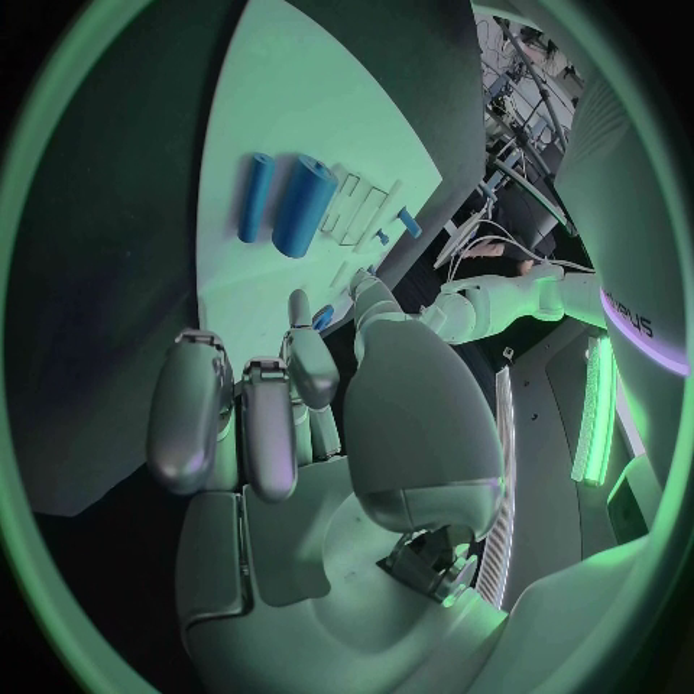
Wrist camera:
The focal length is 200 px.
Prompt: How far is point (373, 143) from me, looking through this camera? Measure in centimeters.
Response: 14.4

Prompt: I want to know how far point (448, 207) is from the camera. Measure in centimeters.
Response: 47.5

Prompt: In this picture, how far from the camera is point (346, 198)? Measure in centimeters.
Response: 16.6

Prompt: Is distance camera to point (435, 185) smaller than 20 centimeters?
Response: Nope.

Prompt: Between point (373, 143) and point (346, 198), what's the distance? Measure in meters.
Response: 0.052

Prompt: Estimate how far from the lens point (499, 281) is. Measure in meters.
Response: 0.340

